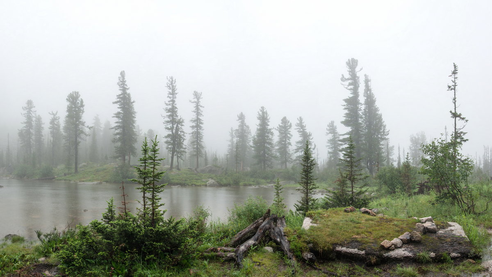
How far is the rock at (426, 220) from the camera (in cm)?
604.3
